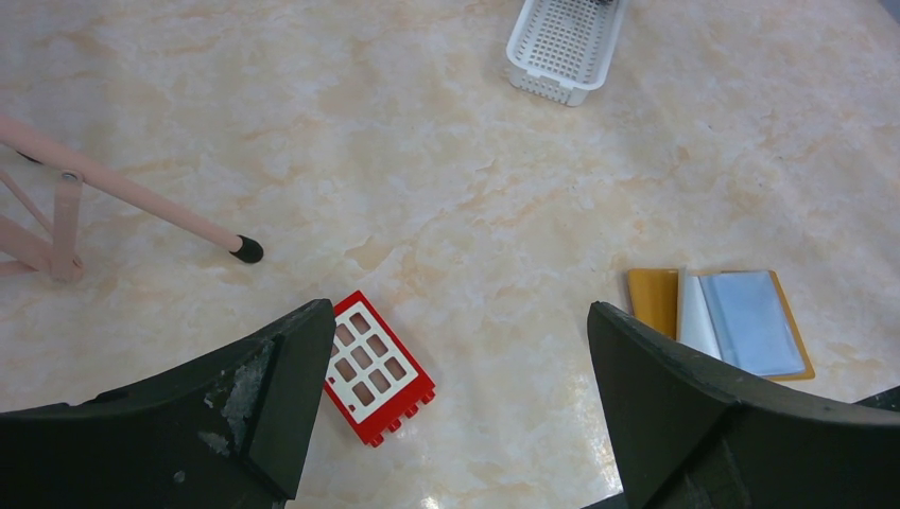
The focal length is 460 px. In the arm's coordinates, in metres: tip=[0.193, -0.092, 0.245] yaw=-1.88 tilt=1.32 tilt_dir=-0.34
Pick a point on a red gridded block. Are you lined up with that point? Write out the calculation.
Red gridded block: at (379, 384)
Going straight down, the gripper lands at: (426, 404)
Error right in the image ~ -0.035 m
Error up in the image ~ 0.011 m
Image right, in the arm's axes = (cos(yaw), sin(yaw)) = (cos(-1.88), sin(-1.88)) = (-0.304, -0.953)
Image up, in the arm's axes = (-sin(yaw), cos(yaw)) = (0.953, -0.304)
Move = error right * image right + error up * image up = -0.035 * (-0.304, -0.953) + 0.011 * (0.953, -0.304) = (0.021, 0.030) m
Goal = tip + move = (0.193, -0.092) + (0.021, 0.030) = (0.214, -0.062) m
Distance to move = sqrt(0.021**2 + 0.030**2) = 0.037 m
Lined up (within 0.02 m)? 0.037 >= 0.02, so no
